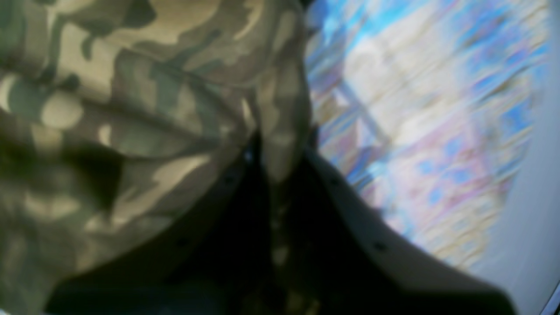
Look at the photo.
Going straight from the spot at (547, 297) to the T-shirt at (131, 110) covers 49.0cm.
From the camera's viewpoint, the closer of the T-shirt at (131, 110) and the spot at (318, 131) is the T-shirt at (131, 110).
From the camera's viewpoint, the closer of the spot at (150, 74) and the spot at (541, 230) is the spot at (150, 74).
The depth of the spot at (147, 100) is 13.8cm.
The range from the camera to the spot at (117, 99) is 13.7cm.
From where the picture was taken, the spot at (547, 297) is about 29.1cm away.
The distance between the lens and the spot at (57, 48) is 12.8cm.
